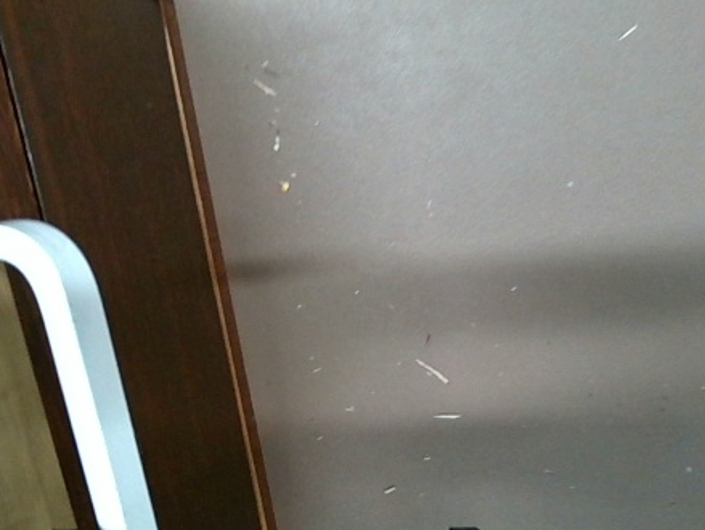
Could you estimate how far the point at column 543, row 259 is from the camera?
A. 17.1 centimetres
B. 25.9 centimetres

B

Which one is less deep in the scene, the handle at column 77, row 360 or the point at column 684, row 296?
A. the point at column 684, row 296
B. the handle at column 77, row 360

B

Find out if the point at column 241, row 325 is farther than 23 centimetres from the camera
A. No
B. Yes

B

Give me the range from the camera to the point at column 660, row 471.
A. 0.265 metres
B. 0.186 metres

A

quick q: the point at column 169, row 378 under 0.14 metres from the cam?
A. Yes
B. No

B

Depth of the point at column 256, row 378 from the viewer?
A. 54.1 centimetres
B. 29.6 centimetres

B

